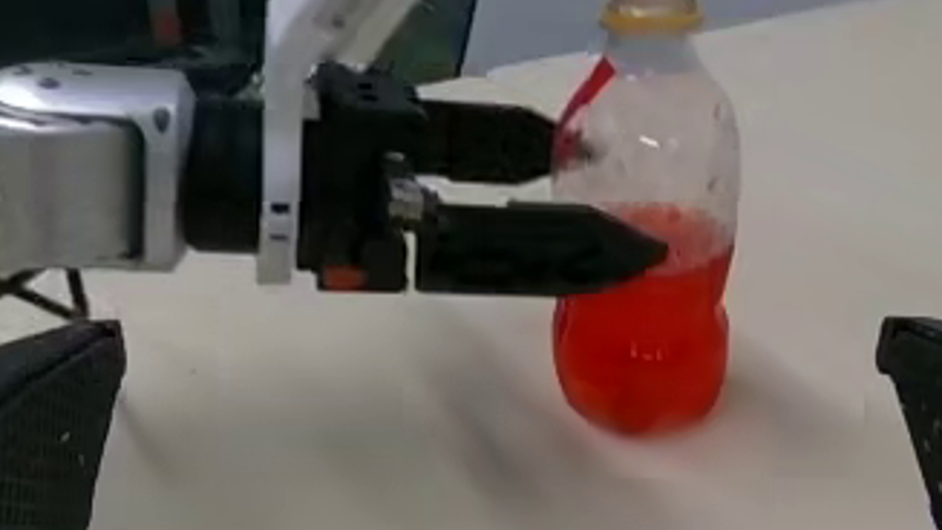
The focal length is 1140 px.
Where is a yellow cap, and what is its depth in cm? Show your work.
Pixel: (649, 1)
Opposite edges: (612, 1), (695, 1)
Span in pixels = 695 - 612 = 83 px
True span: about 2.4 cm
Distance = focal length * true span / span in pixels = 1140 * 2.4 / 83 = 33.0 cm
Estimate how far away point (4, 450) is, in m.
0.077
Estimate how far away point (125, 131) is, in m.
0.314
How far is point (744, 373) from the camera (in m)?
0.397
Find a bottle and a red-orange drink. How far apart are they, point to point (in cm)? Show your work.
Bottle: pixel (649, 148), depth: about 33.7 cm
Red-orange drink: pixel (643, 347), depth: about 36.3 cm
Gap across the image: about 6.1 cm
Depth gap = 36.3 - 33.7 = 2.6 cm
Straight-line distance = sqrt(gap across the image^2 + depth gap^2) = sqrt(6.1^2 + 2.6^2) = 6.6 cm
